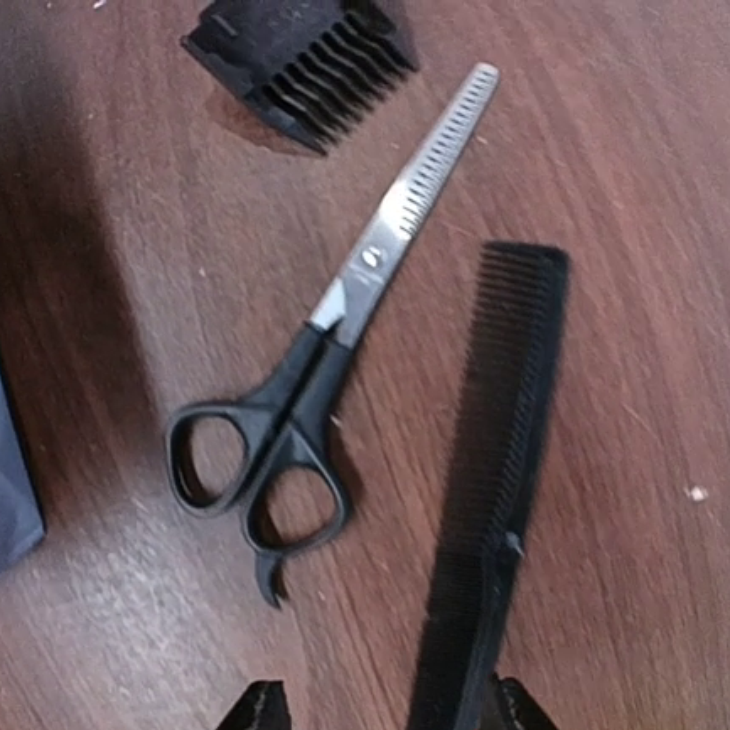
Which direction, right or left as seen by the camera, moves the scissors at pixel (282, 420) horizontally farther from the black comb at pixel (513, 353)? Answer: Left
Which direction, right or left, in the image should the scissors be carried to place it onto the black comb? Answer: Right
